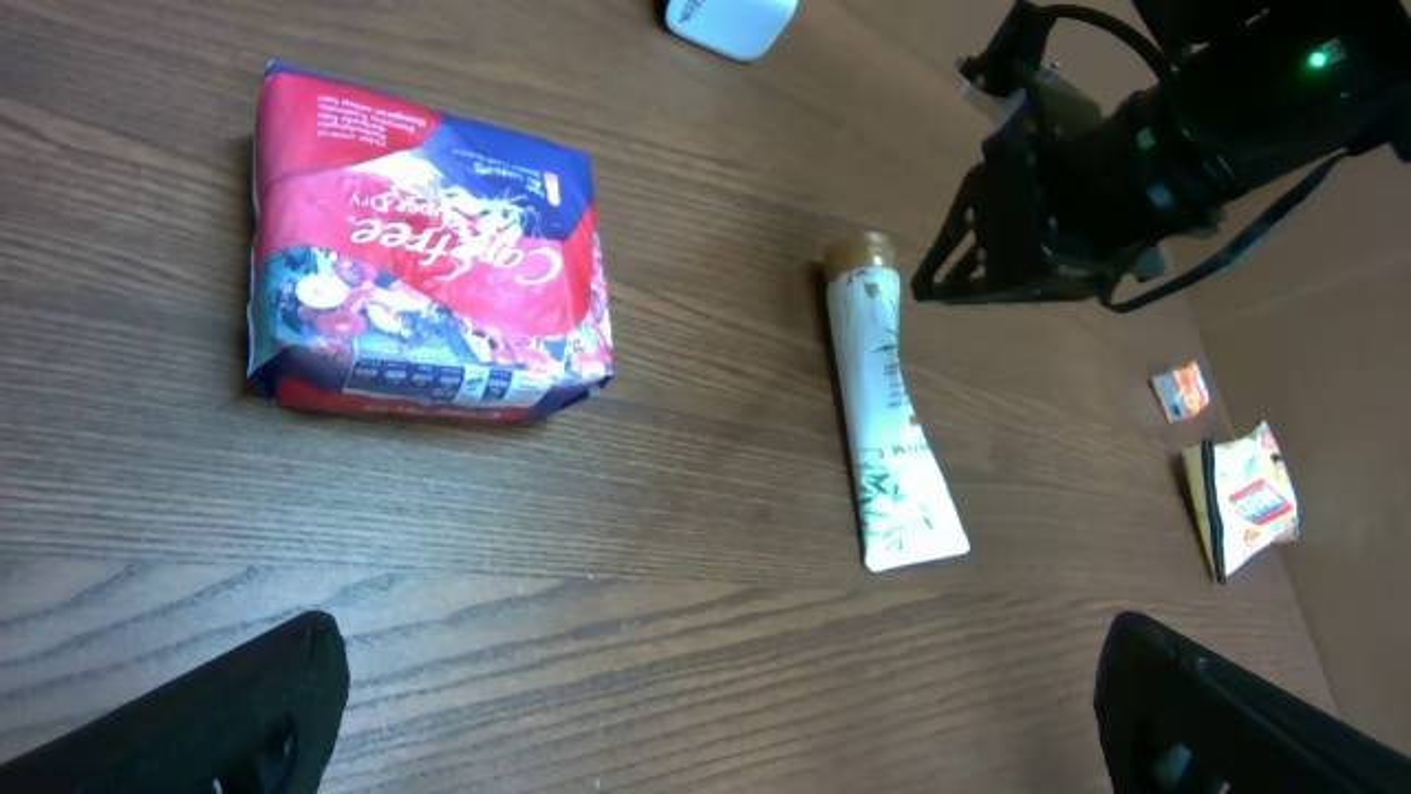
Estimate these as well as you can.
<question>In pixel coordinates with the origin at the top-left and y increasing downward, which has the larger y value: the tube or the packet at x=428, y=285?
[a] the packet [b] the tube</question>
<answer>b</answer>
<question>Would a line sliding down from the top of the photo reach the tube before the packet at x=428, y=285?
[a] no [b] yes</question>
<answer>a</answer>
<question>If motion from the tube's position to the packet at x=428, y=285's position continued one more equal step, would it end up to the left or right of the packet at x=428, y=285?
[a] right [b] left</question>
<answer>b</answer>
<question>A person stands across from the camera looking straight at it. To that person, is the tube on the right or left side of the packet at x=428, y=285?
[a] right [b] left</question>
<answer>b</answer>
